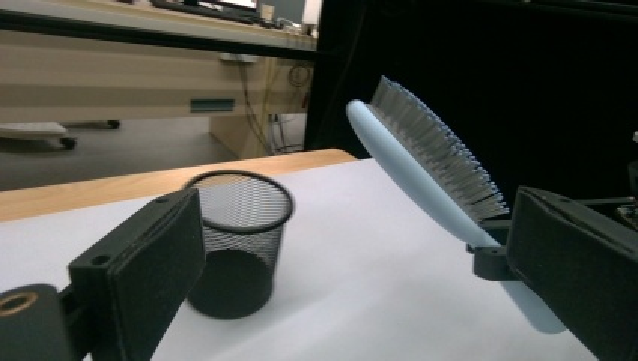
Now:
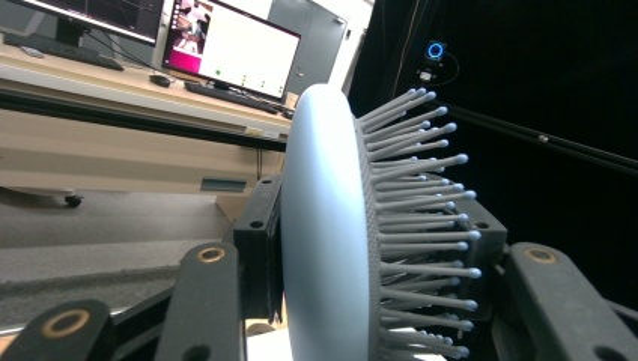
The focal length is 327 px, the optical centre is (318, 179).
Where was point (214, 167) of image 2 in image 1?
[199, 87]
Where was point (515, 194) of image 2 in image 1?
[499, 67]
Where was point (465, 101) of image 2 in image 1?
out of view
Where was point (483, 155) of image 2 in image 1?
[467, 33]
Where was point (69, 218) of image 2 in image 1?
[69, 159]
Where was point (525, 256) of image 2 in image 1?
on the gripper
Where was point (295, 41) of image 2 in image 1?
out of view
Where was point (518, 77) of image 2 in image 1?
out of view
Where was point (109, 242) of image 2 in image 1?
[113, 175]
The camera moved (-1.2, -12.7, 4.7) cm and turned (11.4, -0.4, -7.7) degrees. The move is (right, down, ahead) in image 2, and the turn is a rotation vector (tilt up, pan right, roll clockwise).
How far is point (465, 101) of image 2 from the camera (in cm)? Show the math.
In image 1: out of view, so can't triangulate
Depth ≈ 129.6 cm
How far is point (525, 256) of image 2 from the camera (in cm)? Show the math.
In image 1: it moves with the camera, so can't triangulate
Depth ≈ 7.2 cm
